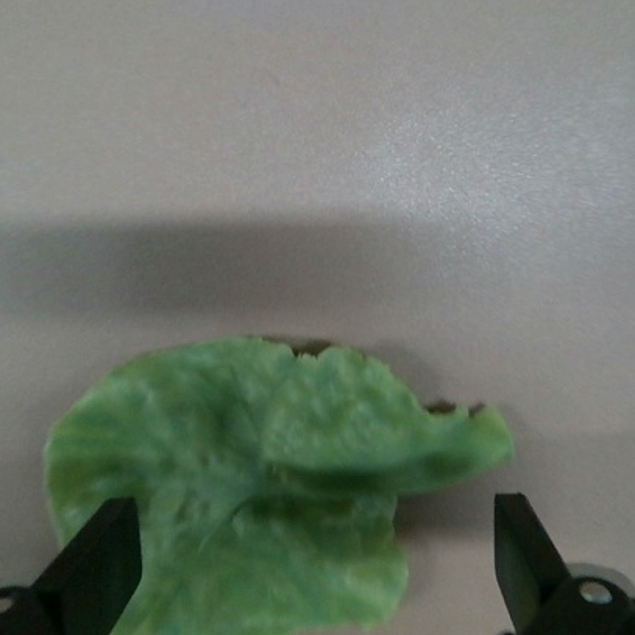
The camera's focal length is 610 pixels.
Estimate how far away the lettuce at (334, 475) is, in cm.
17.1
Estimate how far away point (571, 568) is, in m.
0.19
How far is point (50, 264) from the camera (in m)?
0.18
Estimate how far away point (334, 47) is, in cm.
17.4
